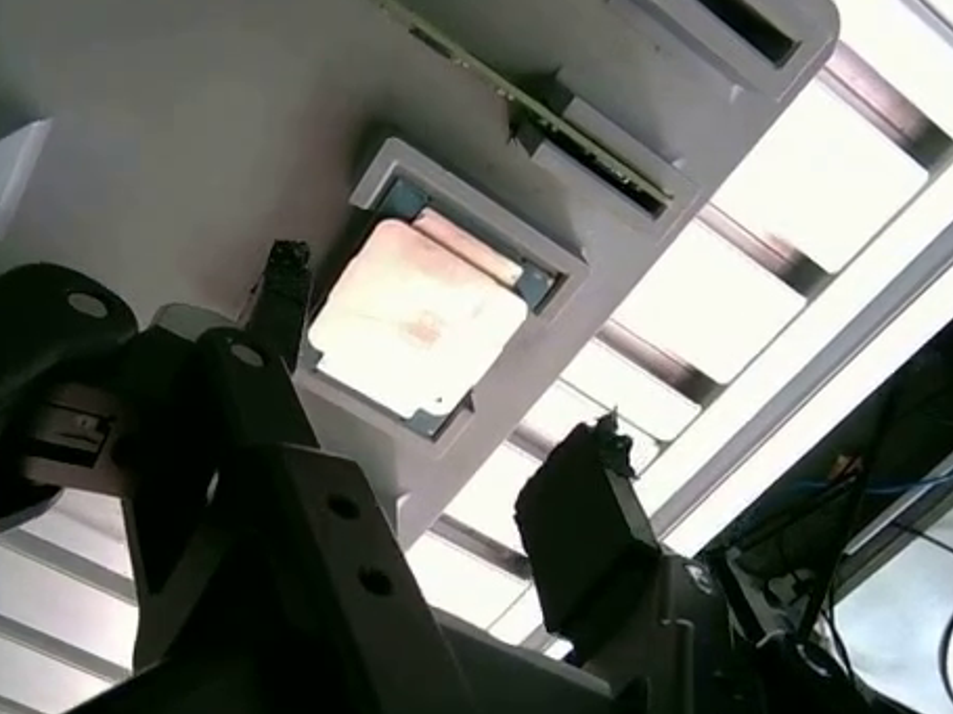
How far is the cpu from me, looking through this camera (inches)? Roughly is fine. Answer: 8 in.
